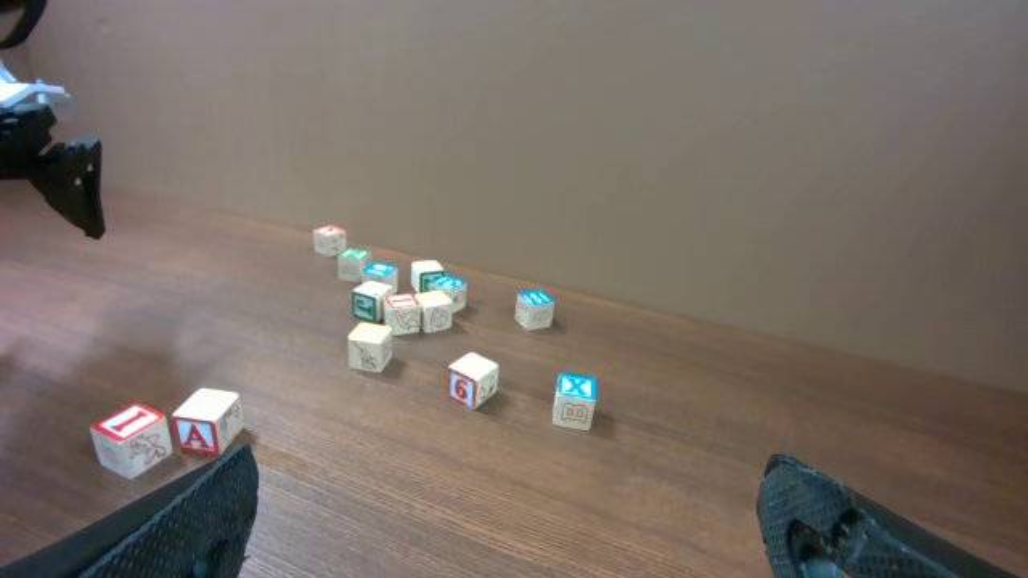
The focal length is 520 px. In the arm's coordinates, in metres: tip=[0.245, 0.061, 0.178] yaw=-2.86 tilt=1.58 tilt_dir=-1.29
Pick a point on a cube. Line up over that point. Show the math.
Cube: pixel (206, 421)
Where the gripper would land: below the picture
Offset right in the picture ≈ -0.178 m
Offset up in the picture ≈ 0.195 m
Picture right, in the arm's axes = (cos(yaw), sin(yaw)) = (cos(-2.86), sin(-2.86)) = (-0.961, -0.278)
Picture up, in the arm's axes = (-sin(yaw), cos(yaw)) = (0.278, -0.961)
Move = offset right * picture right + offset up * picture up = -0.178 * (-0.961, -0.278) + 0.195 * (0.278, -0.961) = (0.225, -0.138) m
Target = tip + move = (0.245, 0.061) + (0.225, -0.138) = (0.470, -0.077) m
Length of the move = sqrt(0.225^2 + (-0.138)^2) = 0.264 m
Lined up already (within 0.02 m)? 0.264 >= 0.02, so no
